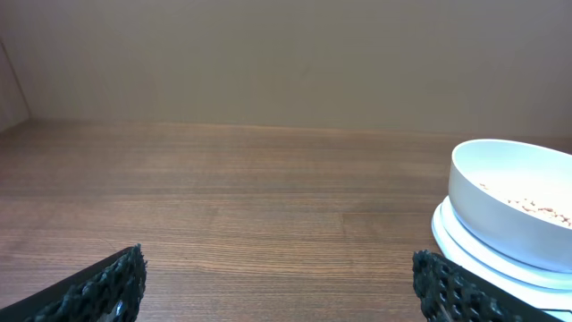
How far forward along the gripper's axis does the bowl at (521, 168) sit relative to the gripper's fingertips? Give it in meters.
approximately 0.240 meters
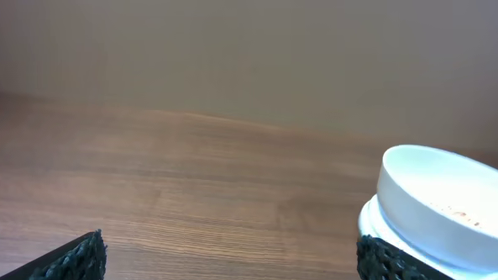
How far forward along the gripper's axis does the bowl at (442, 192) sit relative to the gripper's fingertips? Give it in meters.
approximately 0.236 meters
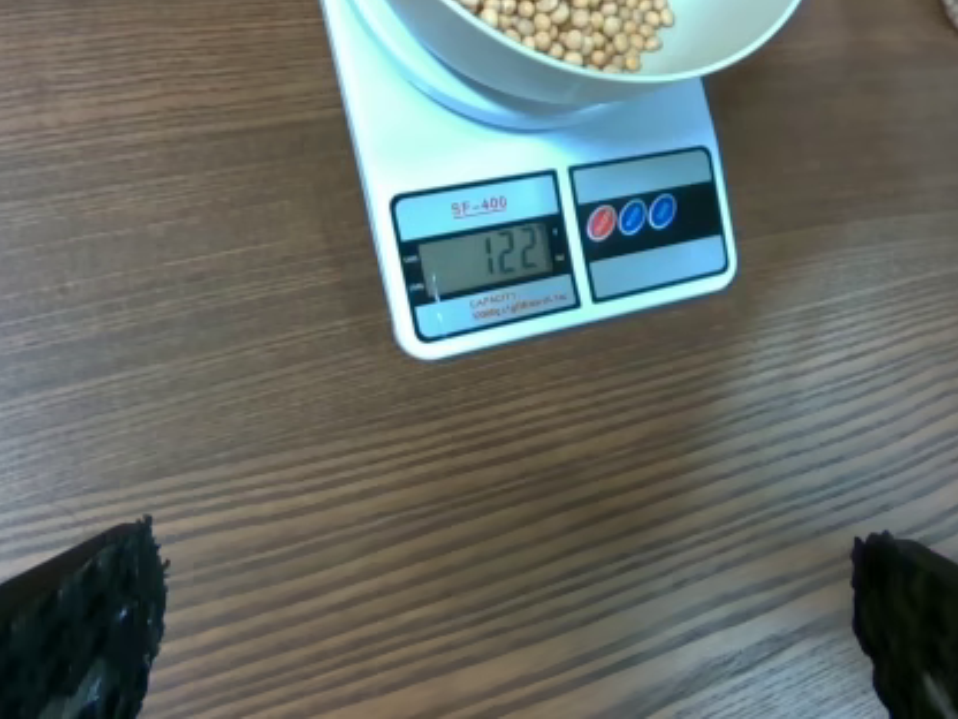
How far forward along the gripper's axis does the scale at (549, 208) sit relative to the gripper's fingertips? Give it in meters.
approximately 0.210 meters
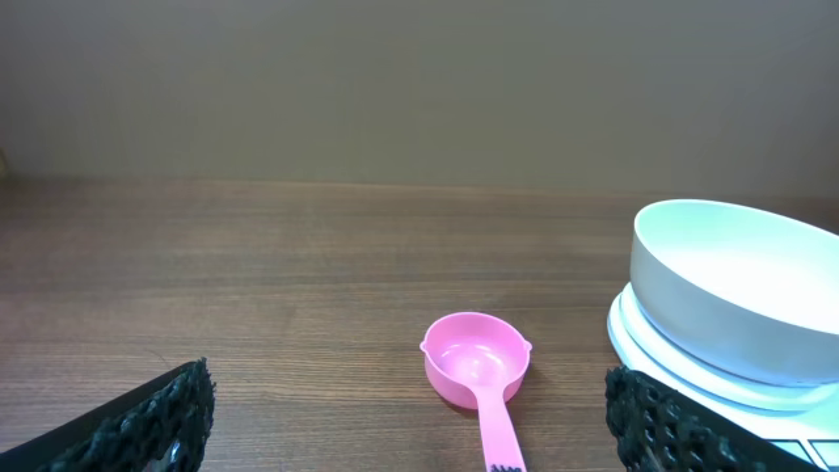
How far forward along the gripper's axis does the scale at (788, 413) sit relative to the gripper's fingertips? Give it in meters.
approximately 0.124 meters
